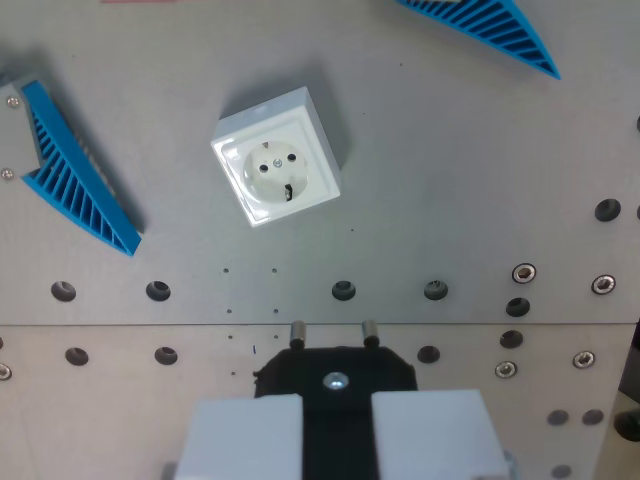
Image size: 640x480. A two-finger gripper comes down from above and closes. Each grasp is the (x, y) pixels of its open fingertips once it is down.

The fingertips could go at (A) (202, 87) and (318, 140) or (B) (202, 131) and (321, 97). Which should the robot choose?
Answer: B

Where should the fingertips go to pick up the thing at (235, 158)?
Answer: [[219, 176], [339, 130]]

